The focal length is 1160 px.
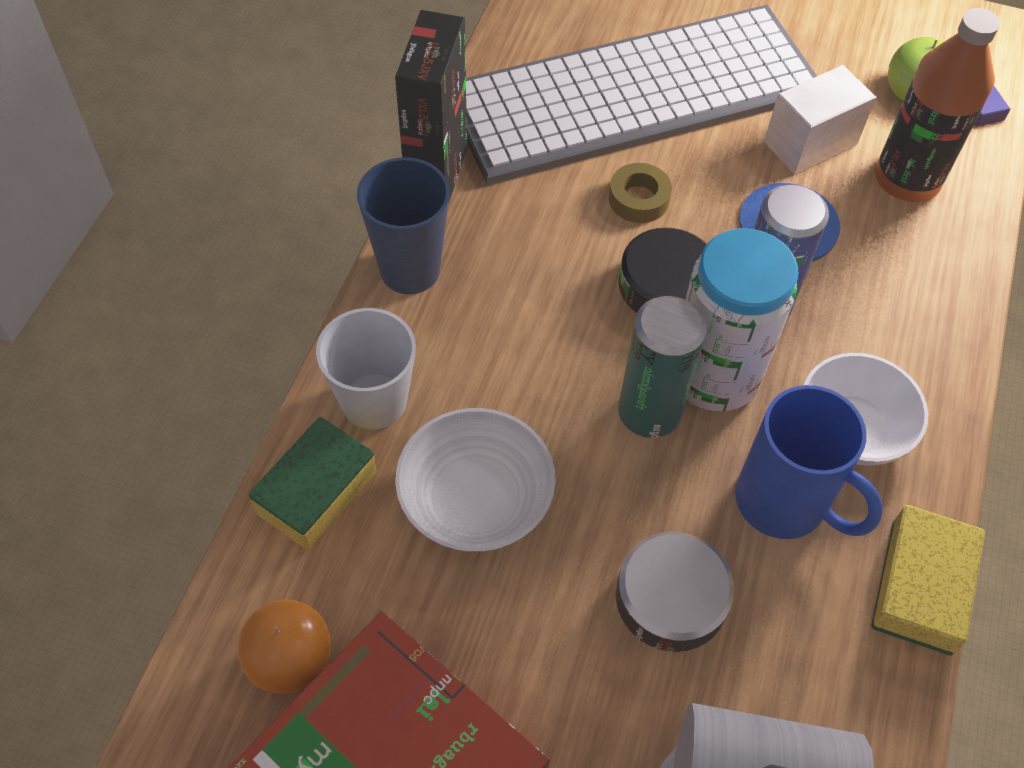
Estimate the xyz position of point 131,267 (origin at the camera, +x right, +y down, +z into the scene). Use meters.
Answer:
(-0.710, -0.217, 2.158)

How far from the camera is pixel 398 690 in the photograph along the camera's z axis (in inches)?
31.07

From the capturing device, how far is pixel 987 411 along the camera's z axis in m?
0.97

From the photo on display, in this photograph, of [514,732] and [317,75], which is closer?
[514,732]

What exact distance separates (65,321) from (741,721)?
171.5cm

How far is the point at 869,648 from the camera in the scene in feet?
2.84

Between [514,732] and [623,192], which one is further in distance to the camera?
[623,192]

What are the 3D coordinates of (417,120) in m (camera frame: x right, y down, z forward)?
(-0.080, -0.223, 0.978)

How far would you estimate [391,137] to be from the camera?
2.34m

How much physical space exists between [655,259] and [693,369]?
0.530 feet

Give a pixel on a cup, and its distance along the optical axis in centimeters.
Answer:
[405, 205], 100.6 centimeters

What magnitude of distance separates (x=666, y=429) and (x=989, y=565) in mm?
1175

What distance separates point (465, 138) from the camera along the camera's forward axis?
1096 mm

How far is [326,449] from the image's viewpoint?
2.963ft

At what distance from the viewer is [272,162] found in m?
2.30

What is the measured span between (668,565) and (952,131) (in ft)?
1.55

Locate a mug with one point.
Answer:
[810, 443]

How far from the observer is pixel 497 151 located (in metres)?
1.09

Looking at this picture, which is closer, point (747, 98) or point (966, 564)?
point (966, 564)
